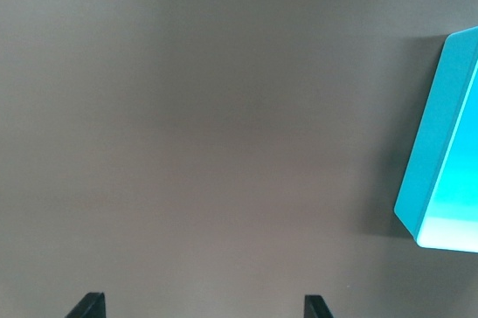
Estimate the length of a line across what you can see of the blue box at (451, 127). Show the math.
True size ~ 32.0 cm
Opposite edges: (451, 35), (451, 249)
Size in the image = 249 - 35 = 214 px
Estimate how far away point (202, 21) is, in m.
0.500
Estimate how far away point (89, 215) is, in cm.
60.3
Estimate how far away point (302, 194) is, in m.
0.591
